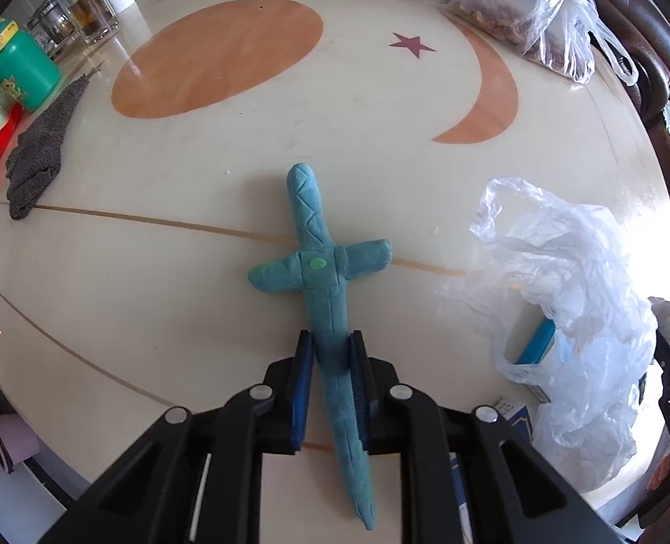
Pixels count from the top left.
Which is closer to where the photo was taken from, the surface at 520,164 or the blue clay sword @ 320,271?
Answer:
blue clay sword @ 320,271
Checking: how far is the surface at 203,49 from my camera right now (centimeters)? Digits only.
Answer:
16.6
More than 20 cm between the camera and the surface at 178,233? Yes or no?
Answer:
No.
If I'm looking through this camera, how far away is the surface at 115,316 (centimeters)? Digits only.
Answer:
12.9
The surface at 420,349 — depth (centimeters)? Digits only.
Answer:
13.1
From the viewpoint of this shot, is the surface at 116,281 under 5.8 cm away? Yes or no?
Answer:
No.
